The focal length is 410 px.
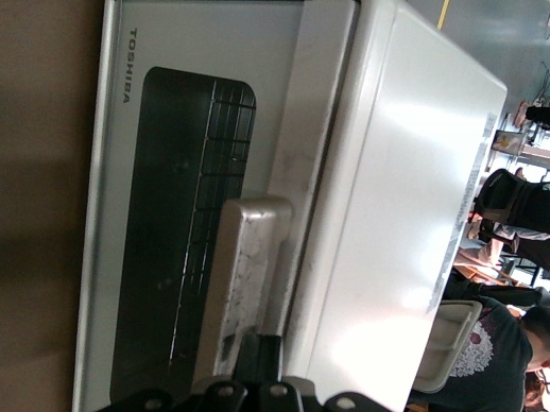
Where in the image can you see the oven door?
[177, 210]

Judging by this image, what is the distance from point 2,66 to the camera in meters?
0.237

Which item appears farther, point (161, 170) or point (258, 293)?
point (161, 170)

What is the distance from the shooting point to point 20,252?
27.4cm

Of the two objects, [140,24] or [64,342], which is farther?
[64,342]

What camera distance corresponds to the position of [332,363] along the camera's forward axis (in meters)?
0.197

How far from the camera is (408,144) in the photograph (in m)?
0.186

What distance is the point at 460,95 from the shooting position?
216 millimetres

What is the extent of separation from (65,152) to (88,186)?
0.097 ft

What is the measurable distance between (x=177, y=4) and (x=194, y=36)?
0.021 metres

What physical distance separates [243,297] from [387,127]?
8.9cm

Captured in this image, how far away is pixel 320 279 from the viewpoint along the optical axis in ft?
0.535

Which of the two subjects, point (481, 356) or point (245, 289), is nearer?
point (245, 289)

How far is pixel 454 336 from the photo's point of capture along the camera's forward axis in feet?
4.413

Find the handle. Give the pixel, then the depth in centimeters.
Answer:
(246, 274), 15.1 centimeters

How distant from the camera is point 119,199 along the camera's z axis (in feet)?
0.861

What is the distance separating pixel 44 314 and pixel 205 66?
223 millimetres

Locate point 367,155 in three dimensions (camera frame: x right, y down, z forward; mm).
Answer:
(37, -20, 161)

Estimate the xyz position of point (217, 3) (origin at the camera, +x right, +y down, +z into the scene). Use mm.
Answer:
(-26, -91, 184)
